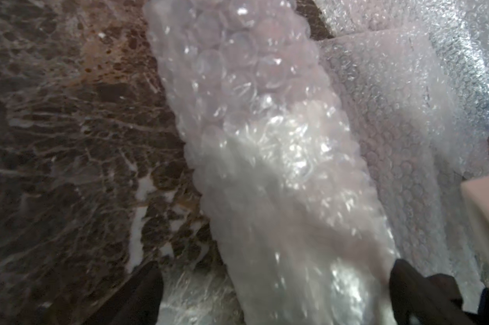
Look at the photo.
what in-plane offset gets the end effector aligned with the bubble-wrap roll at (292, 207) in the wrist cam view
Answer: 7 millimeters to the right, then 18 millimeters up
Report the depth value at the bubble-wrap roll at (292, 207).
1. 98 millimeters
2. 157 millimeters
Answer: 1
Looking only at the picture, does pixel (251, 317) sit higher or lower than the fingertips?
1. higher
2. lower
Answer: 2
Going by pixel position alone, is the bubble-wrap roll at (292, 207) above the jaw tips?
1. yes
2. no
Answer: 1
